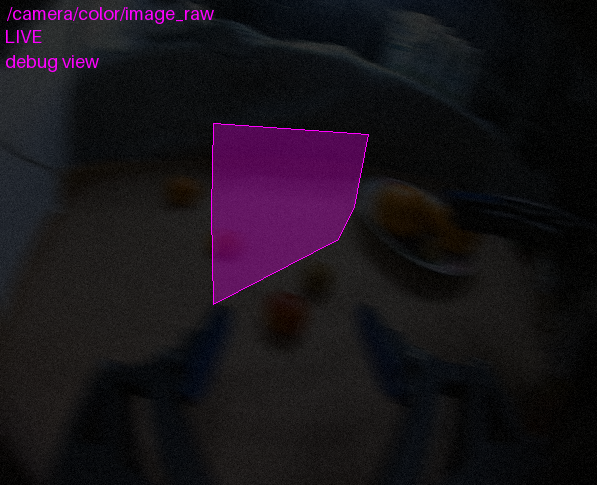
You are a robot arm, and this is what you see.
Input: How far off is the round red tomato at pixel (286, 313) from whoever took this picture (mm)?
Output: Approx. 154 mm
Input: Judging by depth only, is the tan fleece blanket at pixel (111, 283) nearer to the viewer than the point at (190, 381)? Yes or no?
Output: No
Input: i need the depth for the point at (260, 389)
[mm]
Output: Approx. 133 mm
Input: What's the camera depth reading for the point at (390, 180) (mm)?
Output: Approx. 316 mm
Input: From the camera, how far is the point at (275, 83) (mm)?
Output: Approx. 236 mm
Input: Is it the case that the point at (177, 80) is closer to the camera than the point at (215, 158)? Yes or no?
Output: Yes
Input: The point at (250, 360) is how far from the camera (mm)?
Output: Approx. 148 mm
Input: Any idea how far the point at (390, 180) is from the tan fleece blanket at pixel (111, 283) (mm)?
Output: Approx. 374 mm
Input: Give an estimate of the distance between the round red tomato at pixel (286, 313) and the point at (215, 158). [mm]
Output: Approx. 245 mm
